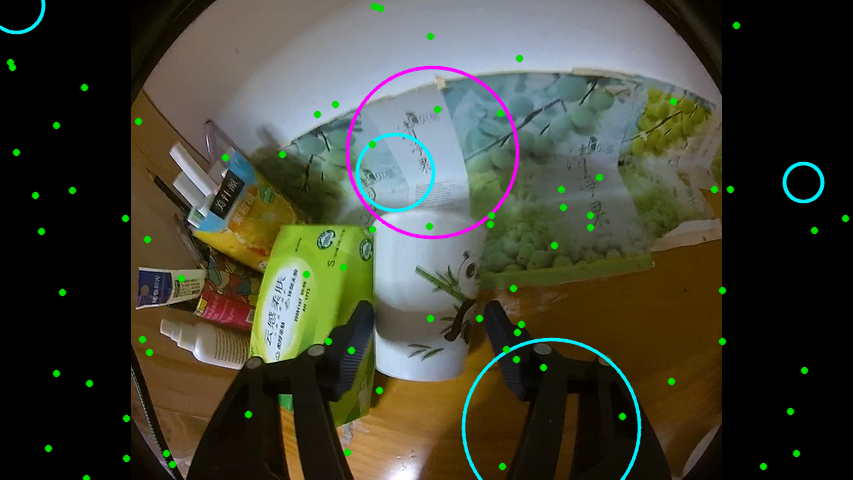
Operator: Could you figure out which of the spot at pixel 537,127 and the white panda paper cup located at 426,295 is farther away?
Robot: spot at pixel 537,127
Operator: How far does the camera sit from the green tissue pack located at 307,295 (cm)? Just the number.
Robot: 11.8
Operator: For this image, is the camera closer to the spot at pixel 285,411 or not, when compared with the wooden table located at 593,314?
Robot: nope
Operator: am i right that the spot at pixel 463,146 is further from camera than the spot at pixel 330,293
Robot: yep
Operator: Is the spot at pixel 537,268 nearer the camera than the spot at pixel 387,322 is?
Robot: nope
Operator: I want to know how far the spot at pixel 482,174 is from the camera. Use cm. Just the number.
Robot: 19.3
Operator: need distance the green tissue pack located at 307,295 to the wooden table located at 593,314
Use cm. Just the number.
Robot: 18.3
